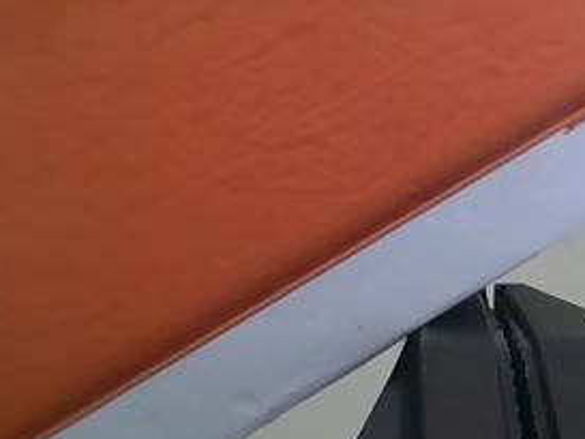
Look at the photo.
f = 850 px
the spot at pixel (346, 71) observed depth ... 87 millimetres
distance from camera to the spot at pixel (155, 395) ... 82 millimetres
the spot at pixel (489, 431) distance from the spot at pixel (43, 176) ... 51 millimetres
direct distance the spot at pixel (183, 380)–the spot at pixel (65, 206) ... 22 millimetres
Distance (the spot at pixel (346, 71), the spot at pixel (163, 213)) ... 23 millimetres
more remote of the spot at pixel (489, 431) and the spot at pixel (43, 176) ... the spot at pixel (43, 176)
